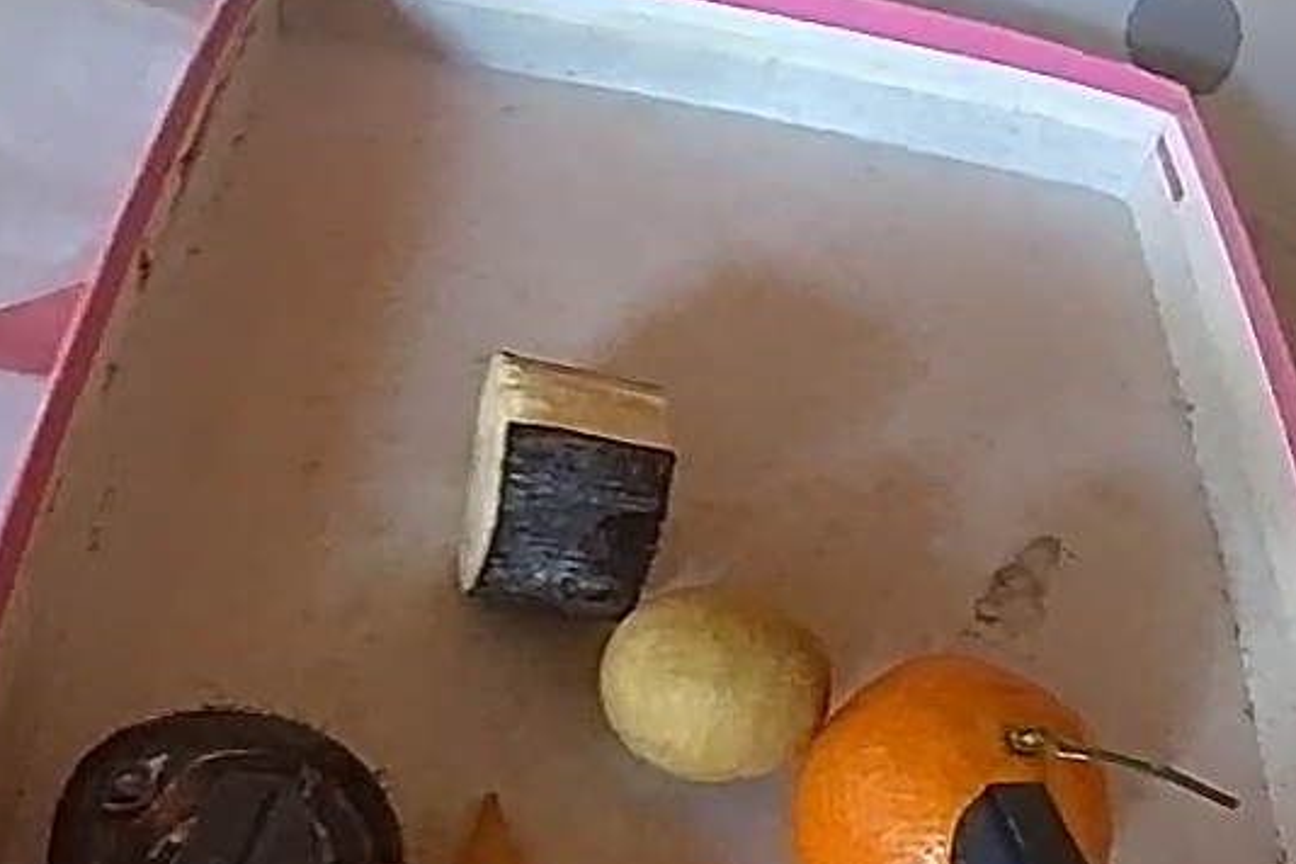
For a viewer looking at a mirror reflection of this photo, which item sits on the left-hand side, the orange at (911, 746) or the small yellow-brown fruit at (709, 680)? the orange
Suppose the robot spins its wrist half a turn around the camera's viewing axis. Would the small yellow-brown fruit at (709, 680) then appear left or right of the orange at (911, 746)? right
